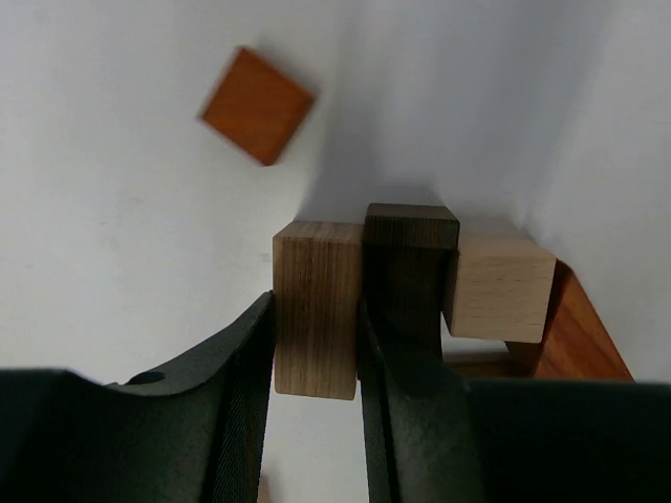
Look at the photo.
Reading the image line by line, starting at the top like a page of text, which of the tan block at 315,262 or the reddish cube at 257,105 comes later? Answer: the tan block
If someone behind the camera can't find the reddish cube at 257,105, should I say check to the right or left of the dark brown block at 411,246? Answer: left
If paper is unrolled rightward across the image from beyond both, which of the pale block at 501,288 or the reddish cube at 257,105 vanishes under it first? Answer: the reddish cube
Suppose a haze effect is added that grows stronger toward the top of the picture; which of the reddish cube at 257,105 or the tan block at 315,262 looks hazier? Answer: the reddish cube
